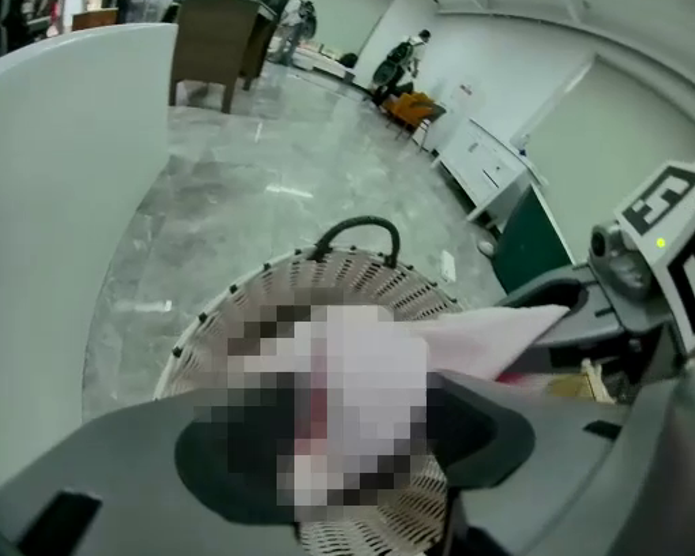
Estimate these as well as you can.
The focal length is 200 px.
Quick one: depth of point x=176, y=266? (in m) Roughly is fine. roughly 0.52 m
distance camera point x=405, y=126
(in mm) roughly 2858 mm
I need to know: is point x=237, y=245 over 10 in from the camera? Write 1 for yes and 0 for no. 1
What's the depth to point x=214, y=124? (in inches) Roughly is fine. roughly 36 in
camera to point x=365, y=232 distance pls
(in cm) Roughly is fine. roughly 96 cm
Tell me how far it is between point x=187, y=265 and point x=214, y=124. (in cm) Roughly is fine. roughly 99 cm
